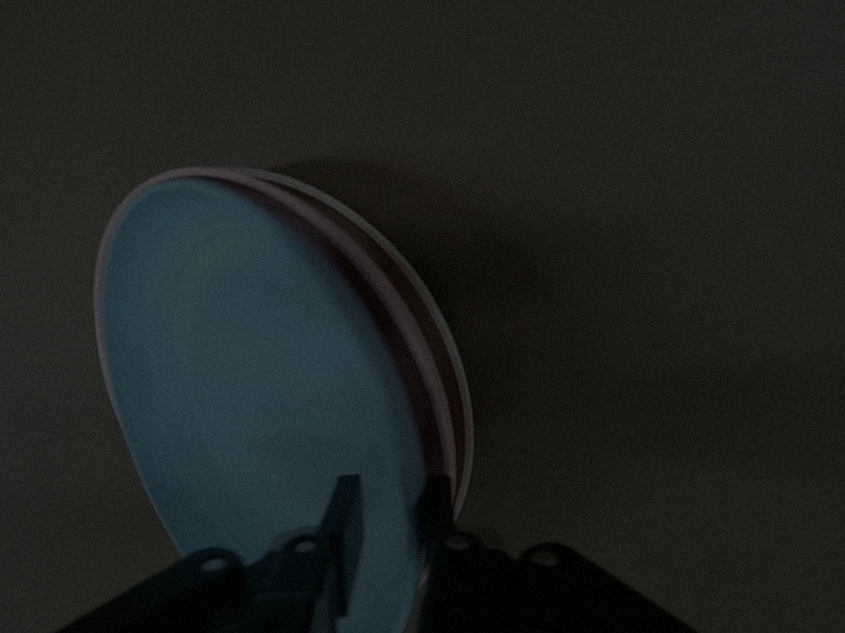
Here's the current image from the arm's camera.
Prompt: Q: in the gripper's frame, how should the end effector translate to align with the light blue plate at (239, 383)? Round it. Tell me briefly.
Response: 6 centimeters left and 3 centimeters up in the tool frame.

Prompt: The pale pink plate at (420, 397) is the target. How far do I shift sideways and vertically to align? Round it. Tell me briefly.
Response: Shift it 1 centimeter right and 4 centimeters up.

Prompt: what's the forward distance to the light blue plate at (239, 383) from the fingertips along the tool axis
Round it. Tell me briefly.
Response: The light blue plate at (239, 383): 5 centimeters.

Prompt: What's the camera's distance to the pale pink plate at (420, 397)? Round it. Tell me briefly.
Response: It's about 16 centimeters away.

